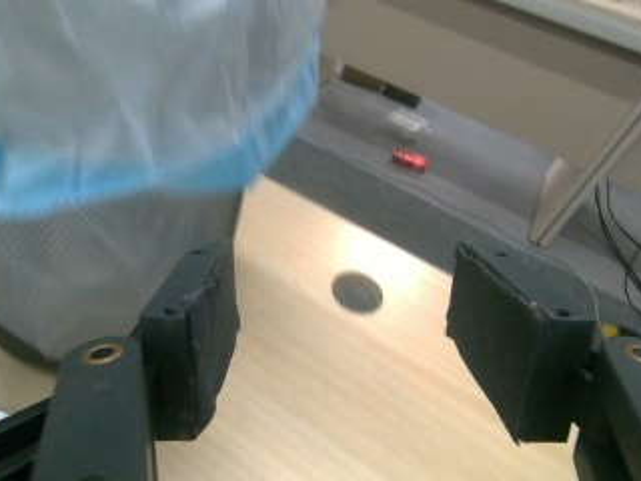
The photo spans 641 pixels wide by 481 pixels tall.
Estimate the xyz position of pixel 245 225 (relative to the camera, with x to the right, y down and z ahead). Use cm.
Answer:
(-7.7, -1.5, 44.1)

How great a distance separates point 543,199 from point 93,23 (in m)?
1.88

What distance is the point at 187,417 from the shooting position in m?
0.07

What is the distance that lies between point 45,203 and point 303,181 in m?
1.44

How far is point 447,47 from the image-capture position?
4.495 ft

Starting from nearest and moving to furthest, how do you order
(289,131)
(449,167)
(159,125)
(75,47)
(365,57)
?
1. (75,47)
2. (159,125)
3. (289,131)
4. (365,57)
5. (449,167)

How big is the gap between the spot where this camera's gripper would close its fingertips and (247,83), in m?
0.09

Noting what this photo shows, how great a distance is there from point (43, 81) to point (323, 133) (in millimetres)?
1763

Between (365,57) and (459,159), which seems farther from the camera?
(459,159)

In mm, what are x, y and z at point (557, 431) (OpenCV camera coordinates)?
(41, 33, 76)

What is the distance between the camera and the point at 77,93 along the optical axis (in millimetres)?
135

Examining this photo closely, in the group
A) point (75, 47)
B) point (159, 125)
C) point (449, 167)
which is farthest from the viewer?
point (449, 167)

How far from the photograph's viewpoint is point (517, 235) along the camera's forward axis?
1.63 meters

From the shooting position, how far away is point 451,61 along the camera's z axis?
138.8 centimetres

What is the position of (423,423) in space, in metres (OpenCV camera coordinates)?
(0.078, 0.140, 0.334)

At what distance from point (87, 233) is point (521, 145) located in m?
2.26

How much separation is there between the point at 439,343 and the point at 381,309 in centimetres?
5.8

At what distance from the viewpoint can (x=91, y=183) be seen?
15.5cm

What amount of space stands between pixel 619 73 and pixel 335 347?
126.7 centimetres

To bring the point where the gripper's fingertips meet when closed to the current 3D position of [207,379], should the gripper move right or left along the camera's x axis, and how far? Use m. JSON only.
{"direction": "left", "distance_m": 0.025}

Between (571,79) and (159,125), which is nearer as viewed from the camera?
(159,125)

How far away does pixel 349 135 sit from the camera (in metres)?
1.87

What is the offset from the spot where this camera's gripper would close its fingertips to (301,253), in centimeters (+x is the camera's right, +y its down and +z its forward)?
(-2.4, 0.6, 31.9)

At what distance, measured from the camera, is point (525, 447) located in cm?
33.9

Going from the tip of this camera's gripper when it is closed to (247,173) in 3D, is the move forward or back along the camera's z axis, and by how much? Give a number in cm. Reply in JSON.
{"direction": "forward", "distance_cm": 6.1}

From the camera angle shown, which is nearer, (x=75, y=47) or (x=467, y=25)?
(x=75, y=47)

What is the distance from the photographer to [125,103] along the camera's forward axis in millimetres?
142
